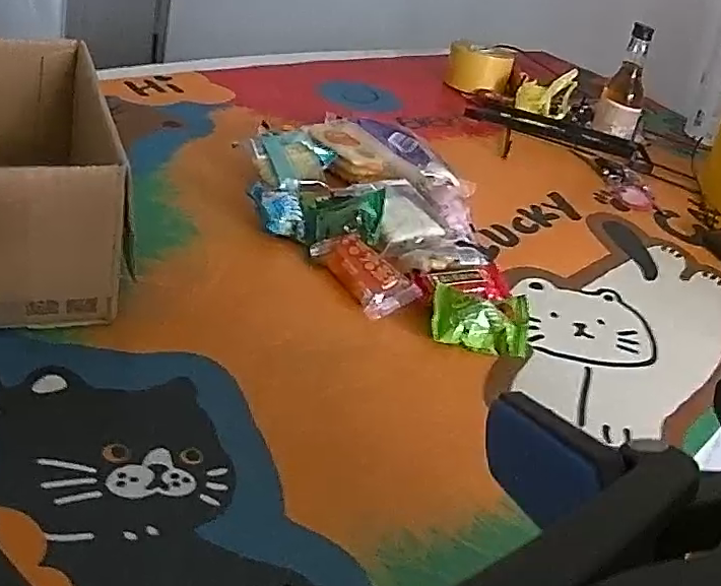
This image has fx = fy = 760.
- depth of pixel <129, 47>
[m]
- Maybe 2.239 metres.
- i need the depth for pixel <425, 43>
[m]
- Roughly 1.481 metres.
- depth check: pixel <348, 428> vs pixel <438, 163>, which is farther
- The farther one is pixel <438, 163>.
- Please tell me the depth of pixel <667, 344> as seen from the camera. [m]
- About 0.518 metres from the camera.
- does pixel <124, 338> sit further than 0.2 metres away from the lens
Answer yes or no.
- yes
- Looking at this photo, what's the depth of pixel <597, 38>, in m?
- The camera is 1.186 metres from pixel <597, 38>.
